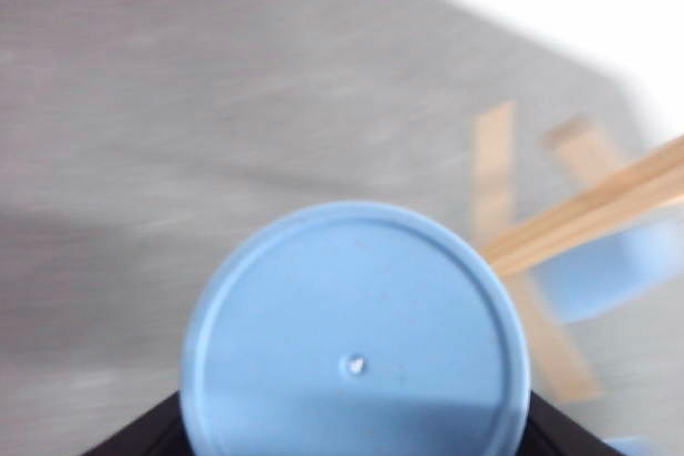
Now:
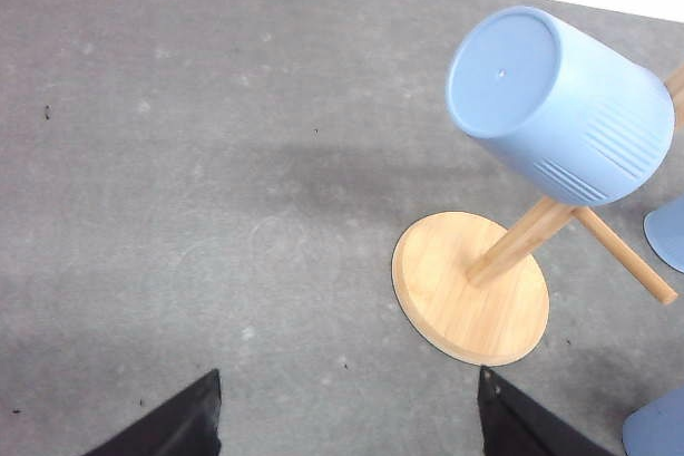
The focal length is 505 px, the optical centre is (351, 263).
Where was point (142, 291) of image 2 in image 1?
out of view
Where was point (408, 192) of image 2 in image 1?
hidden
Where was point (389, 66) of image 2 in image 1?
[300, 60]
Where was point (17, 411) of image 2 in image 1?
out of view
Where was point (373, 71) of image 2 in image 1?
[282, 63]
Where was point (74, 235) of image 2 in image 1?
out of view
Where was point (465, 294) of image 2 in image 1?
hidden
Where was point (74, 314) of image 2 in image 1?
out of view
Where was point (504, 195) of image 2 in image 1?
hidden
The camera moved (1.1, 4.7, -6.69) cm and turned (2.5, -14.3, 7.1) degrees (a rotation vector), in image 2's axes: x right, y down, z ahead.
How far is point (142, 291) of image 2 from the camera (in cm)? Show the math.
Match in image 1: out of view, so can't triangulate
Depth ~ 38.2 cm
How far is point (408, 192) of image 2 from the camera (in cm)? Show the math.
Match in image 1: hidden, so can't triangulate
Depth ~ 51.1 cm
